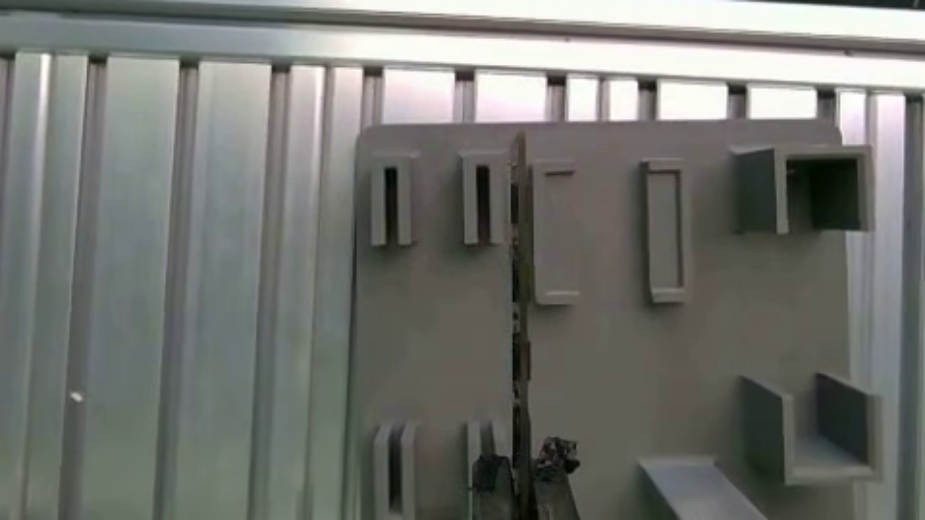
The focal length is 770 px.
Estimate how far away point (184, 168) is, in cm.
32.5
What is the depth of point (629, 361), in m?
0.319
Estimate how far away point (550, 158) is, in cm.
31.7
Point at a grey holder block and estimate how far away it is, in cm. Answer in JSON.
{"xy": [839, 451], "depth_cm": 29.8}
